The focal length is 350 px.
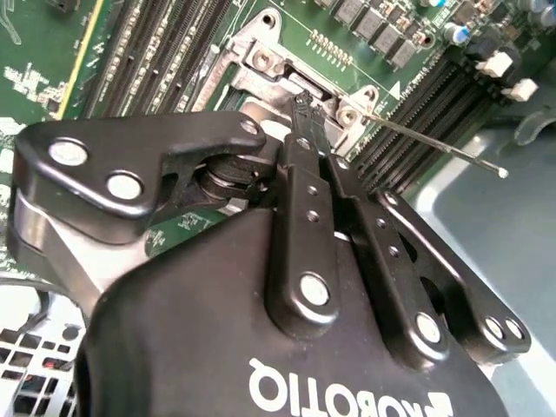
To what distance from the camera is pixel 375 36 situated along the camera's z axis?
0.14 m

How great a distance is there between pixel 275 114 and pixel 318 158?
50 millimetres

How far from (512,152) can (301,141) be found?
0.377 ft

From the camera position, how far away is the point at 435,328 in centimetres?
6.3

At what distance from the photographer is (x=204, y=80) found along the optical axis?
144 millimetres

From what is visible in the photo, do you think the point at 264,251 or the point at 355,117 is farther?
the point at 355,117

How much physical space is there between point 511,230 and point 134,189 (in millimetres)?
153

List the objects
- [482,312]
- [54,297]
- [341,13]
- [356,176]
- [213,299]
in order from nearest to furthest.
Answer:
[213,299] < [482,312] < [356,176] < [341,13] < [54,297]

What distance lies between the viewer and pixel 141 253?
0.209ft

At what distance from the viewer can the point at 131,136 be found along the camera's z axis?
0.07 m

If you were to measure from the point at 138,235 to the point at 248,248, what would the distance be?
21 mm

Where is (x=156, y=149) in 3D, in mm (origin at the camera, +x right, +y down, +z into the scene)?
(-25, -12, 72)

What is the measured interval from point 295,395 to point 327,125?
0.12 meters

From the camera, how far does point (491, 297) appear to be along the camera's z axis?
8.6 cm

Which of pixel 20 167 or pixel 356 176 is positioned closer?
pixel 20 167

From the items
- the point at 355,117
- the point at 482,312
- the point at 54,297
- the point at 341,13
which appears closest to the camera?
the point at 482,312

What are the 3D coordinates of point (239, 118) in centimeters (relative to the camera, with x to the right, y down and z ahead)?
(-1.1, -2.6, 9.9)

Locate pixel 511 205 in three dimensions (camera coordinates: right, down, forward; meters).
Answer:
(0.104, -0.001, 0.152)

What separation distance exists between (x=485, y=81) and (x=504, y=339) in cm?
11.3

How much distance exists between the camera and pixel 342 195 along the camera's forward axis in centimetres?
9.5

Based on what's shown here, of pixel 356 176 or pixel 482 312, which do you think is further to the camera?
pixel 356 176

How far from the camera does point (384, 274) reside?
0.230ft

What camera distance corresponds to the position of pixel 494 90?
0.481ft
